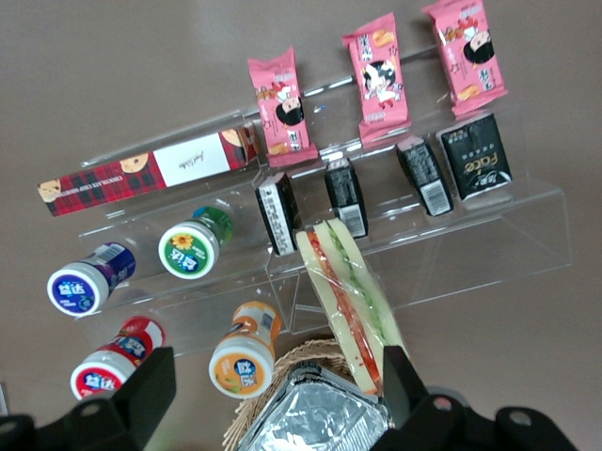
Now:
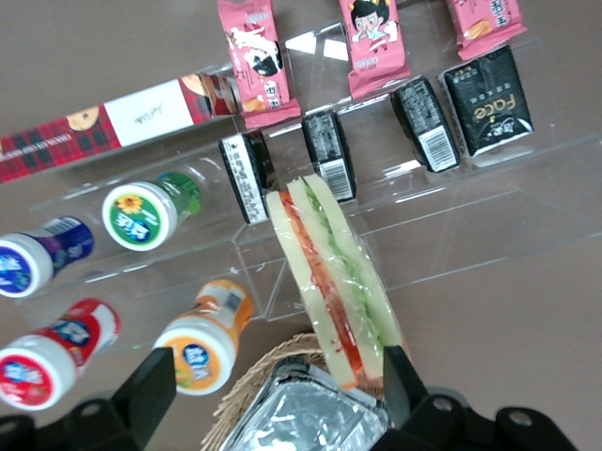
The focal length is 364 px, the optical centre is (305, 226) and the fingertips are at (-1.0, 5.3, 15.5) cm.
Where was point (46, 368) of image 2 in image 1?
[118, 378]
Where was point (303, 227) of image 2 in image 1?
[328, 264]
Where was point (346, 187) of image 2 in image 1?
[360, 227]
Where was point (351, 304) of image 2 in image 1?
[370, 328]
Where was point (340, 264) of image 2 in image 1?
[360, 296]
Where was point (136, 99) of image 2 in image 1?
[181, 148]
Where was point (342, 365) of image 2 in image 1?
[364, 376]
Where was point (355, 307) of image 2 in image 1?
[372, 330]
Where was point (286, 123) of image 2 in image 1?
[307, 167]
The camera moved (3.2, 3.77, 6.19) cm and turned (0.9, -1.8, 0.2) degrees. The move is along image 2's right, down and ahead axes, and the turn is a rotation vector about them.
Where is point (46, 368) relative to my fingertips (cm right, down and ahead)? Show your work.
In image 1: (118, 378)
Lens distortion: small
Without the rotation = (118, 378) rotated by (-0.9, 1.8, -0.2) degrees = (132, 383)
Disparity in x = 132 − 46 = 86 px
Pixels from centre = 132 − 305 = -173 px
Depth = (focal length × move right − pixels from centre × move ahead) ÷ disparity = (364 × 3.2 − (-173) × 6.19) ÷ 86 = (1164.8 − (-1070.87)) ÷ 86 = 2235.67 ÷ 86 = 26.0 cm
Right of the camera ≈ -18.8 cm
Down from the camera ≈ 10.3 cm
Offset = (right, down, depth) − fingertips = (-18.8, 10.3, 26.0) − (-1.0, 5.3, 15.5) = (-17.8, 5.0, 10.5) cm
Would the fingertips close on that exact spot? no
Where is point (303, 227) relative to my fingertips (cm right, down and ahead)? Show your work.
In image 1: (328, 264)
Lens distortion: small
Without the rotation = (328, 264) rotated by (-0.9, 1.8, -0.2) degrees = (340, 270)
Disparity in y = 270 − 227 = 43 px
Pixels from centre = 270 − 226 = 44 px
Depth = (focal length × move down − pixels from centre × move ahead) ÷ disparity = (364 × 3.77 − 44 × 6.19) ÷ 43 = (1372.28 − 272.36) ÷ 43 = 1099.92 ÷ 43 = 25.6 cm
Right of the camera = (x − centre x) × depth ÷ focal length = (303 − 305) × 25.6 ÷ 364 = -0.1 cm
Down from the camera = (y − centre y) × depth ÷ focal length = (227 − 226) × 25.6 ÷ 364 = 0.1 cm
Offset = (right, down, depth) − fingertips = (-0.1, 0.1, 25.6) − (-1.0, 5.3, 15.5) = (0.9, -5.2, 10.1) cm
Would the fingertips close on that exact spot? no
